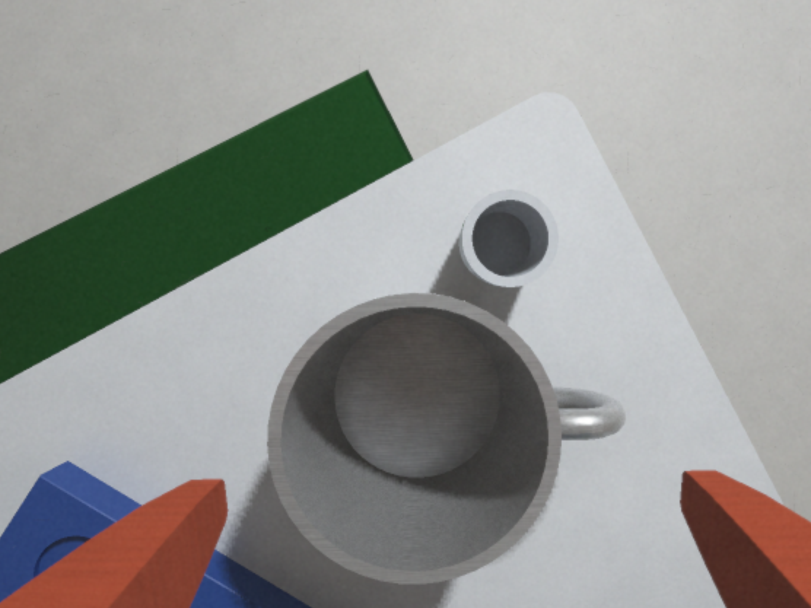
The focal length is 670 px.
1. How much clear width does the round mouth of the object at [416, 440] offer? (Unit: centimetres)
Approximately 8.1 centimeters
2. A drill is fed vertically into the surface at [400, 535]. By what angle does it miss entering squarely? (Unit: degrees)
Approximately 87°
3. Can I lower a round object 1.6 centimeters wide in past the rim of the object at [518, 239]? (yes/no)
Yes
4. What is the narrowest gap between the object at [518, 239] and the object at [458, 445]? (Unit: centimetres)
Approximately 1.1 centimeters
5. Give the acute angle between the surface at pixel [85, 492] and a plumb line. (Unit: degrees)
Approximately 1°
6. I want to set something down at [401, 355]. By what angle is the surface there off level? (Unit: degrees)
Approximately 0°
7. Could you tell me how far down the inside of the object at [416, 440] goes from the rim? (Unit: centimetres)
Approximately 7.5 centimeters
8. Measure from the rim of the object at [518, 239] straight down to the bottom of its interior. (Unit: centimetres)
Approximately 3.5 centimeters
